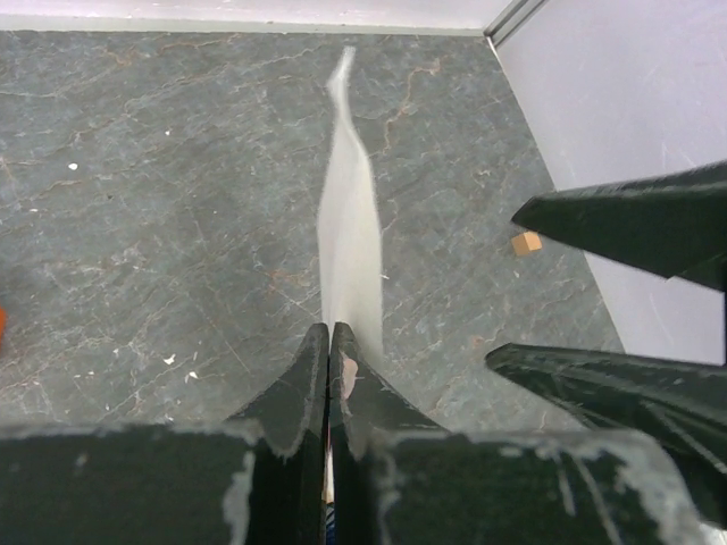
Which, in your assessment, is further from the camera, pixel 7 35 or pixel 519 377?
pixel 7 35

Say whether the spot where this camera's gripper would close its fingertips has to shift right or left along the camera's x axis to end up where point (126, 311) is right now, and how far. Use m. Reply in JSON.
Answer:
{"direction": "left", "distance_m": 0.203}

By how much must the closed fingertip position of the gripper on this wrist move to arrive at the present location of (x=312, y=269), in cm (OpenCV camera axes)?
(-4.5, -2.2, 38.0)

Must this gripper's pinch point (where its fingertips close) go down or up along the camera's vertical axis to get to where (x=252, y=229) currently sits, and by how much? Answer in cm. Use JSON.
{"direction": "up", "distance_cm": 6.4}

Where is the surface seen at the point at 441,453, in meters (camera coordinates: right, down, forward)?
(0.005, 0.012, 0.033)

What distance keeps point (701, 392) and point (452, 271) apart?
511 mm

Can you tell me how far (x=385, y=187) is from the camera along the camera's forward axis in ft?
1.999

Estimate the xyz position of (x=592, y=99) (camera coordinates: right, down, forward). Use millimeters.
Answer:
(332, -252, 731)

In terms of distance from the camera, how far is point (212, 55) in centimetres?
54.8

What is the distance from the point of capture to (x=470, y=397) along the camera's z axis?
578mm

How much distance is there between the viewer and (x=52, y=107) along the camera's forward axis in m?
0.450

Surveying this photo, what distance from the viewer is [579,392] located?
0.130 metres

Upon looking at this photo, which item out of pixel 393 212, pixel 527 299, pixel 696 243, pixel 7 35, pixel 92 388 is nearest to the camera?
pixel 696 243

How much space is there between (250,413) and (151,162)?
462 mm

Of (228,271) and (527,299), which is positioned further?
(527,299)

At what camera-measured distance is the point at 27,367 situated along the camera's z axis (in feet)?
1.258

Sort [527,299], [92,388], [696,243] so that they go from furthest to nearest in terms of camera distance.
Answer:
[527,299]
[92,388]
[696,243]

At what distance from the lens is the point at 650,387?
11.7cm

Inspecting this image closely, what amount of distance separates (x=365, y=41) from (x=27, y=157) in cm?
44.1

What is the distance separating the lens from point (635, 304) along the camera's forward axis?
0.735 m

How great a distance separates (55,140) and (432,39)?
53.2cm

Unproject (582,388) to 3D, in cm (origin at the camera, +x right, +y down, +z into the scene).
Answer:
(5.5, 3.0, 12.8)

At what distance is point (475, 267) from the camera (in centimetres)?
64.0

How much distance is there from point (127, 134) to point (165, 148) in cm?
3.7

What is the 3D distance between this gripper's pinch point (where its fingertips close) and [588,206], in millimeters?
87

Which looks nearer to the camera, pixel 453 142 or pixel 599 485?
pixel 599 485
